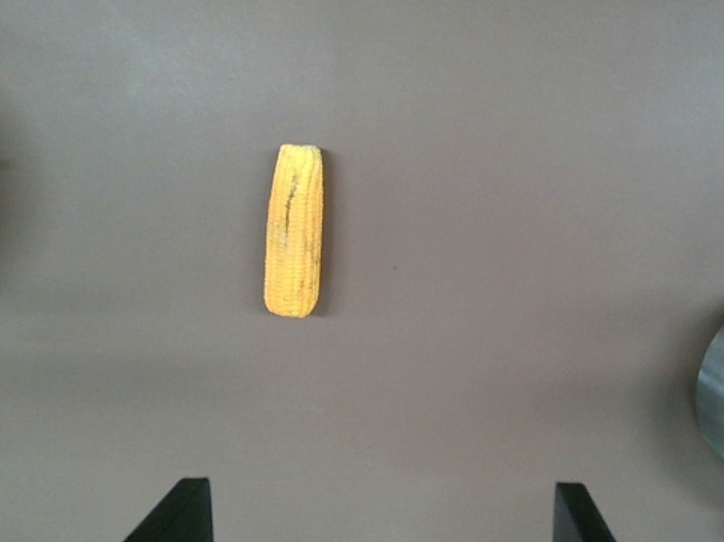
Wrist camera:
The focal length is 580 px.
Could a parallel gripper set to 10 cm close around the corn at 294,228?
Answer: Yes
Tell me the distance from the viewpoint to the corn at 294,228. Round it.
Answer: 51 cm
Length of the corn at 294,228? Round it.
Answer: 15 cm
